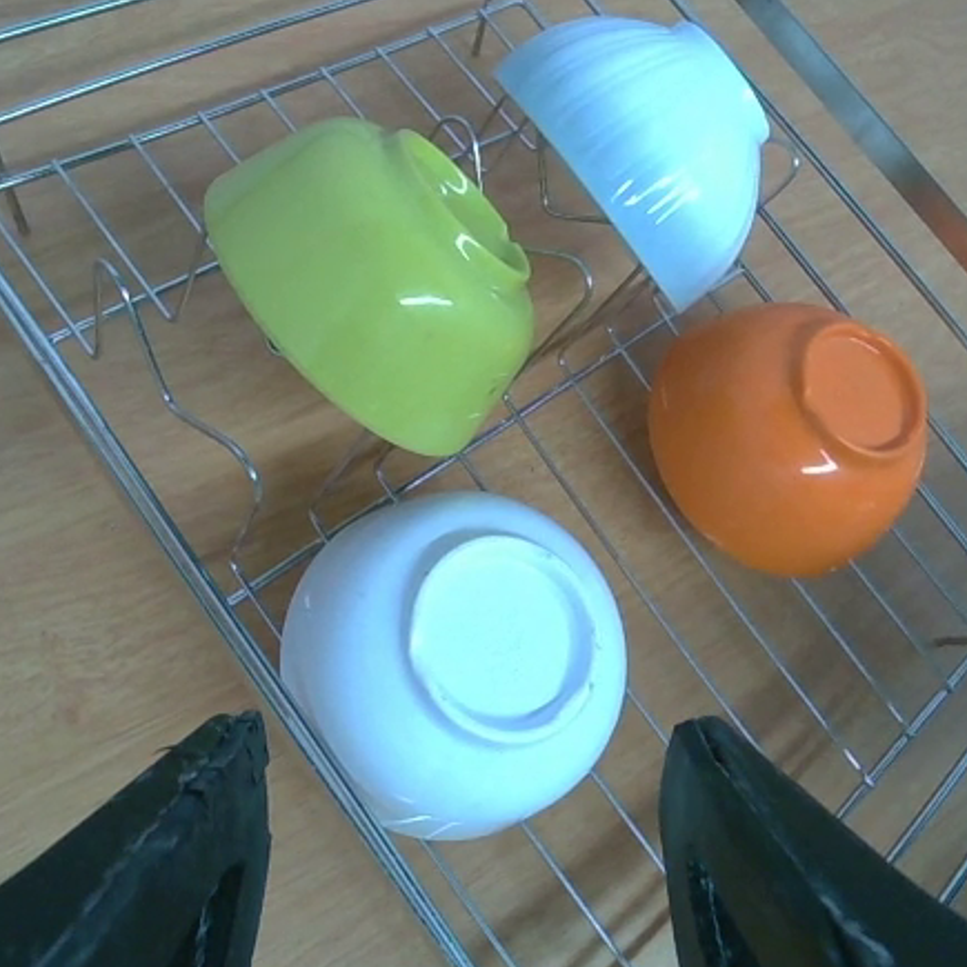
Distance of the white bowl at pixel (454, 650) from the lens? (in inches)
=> 9.5 inches.
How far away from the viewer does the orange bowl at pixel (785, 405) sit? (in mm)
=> 312 millimeters.
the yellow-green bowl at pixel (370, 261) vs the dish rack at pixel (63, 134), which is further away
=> The dish rack.
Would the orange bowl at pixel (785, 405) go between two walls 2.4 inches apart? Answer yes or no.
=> No.
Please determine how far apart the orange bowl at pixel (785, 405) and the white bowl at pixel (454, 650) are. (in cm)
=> 15.6 centimeters.
